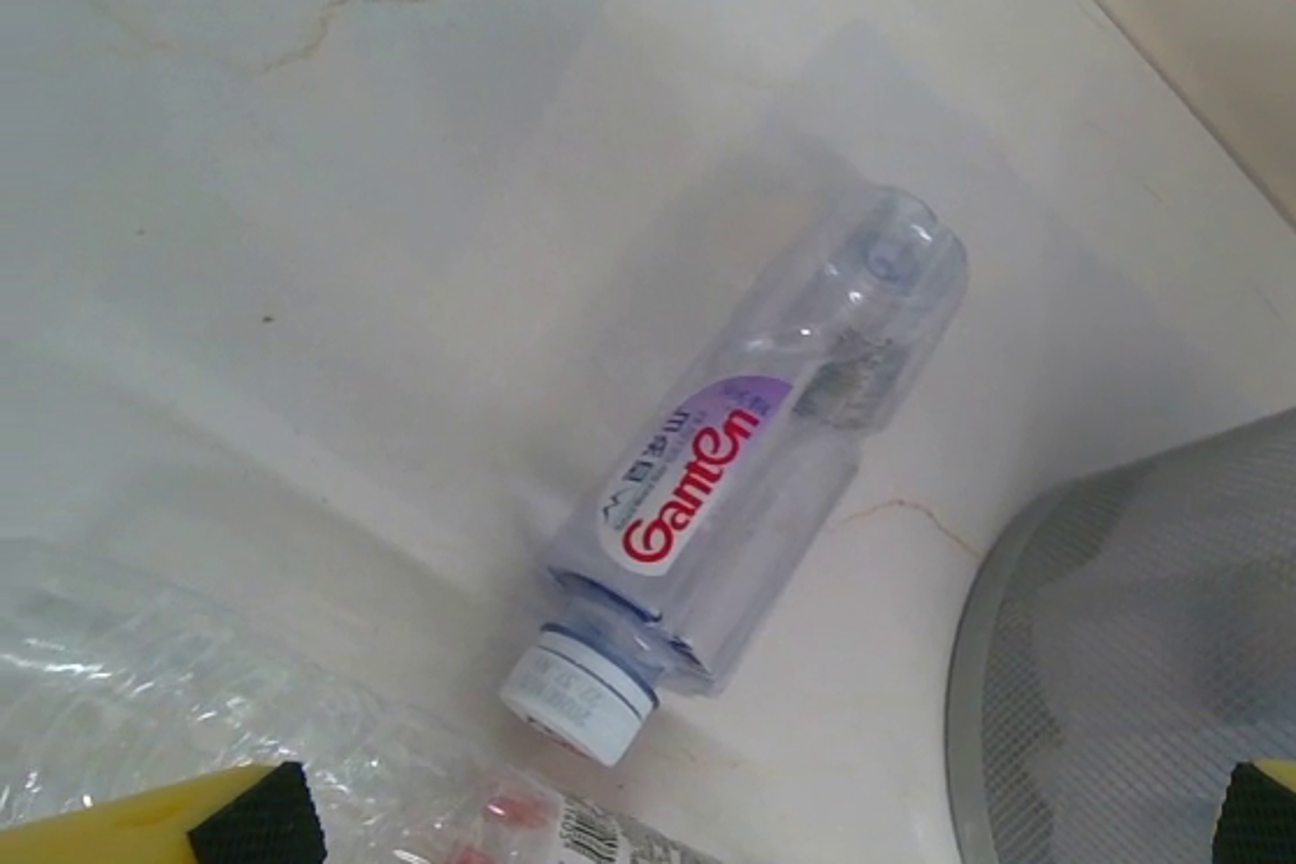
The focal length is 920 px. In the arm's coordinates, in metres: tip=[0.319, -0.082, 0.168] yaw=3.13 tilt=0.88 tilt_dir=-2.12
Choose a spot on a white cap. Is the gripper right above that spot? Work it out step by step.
White cap: at (579, 697)
Where the gripper would land: (421, 762)
Error right in the picture ~ 0.024 m
Error up in the picture ~ 0.014 m
Picture right, in the arm's axes = (cos(yaw), sin(yaw)) = (cos(3.13), sin(3.13)) = (-1.000, 0.012)
Picture up, in the arm's axes = (-sin(yaw), cos(yaw)) = (-0.012, -1.000)
Move = error right * picture right + error up * picture up = 0.024 * (-1.000, 0.012) + 0.014 * (-0.012, -1.000) = (-0.024, -0.014) m
New position = tip + move = (0.319, -0.082) + (-0.024, -0.014) = (0.295, -0.096) m
Distance to move = sqrt((-0.024)**2 + (-0.014)**2) = 0.028 m
Lined up (within 0.02 m)? 0.028 >= 0.02, so no
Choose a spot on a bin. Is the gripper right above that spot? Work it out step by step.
Bin: at (1255, 653)
Where the gripper would land: (421, 762)
Error right in the picture ~ 0.175 m
Error up in the picture ~ 0.024 m
Picture right, in the arm's axes = (cos(yaw), sin(yaw)) = (cos(3.13), sin(3.13)) = (-1.000, 0.012)
Picture up, in the arm's axes = (-sin(yaw), cos(yaw)) = (-0.012, -1.000)
Move = error right * picture right + error up * picture up = 0.175 * (-1.000, 0.012) + 0.024 * (-0.012, -1.000) = (-0.175, -0.022) m
New position = tip + move = (0.319, -0.082) + (-0.175, -0.022) = (0.144, -0.104) m
Distance to move = sqrt((-0.175)**2 + (-0.022)**2) = 0.176 m
Lined up (within 0.02 m)? 0.176 >= 0.02, so no
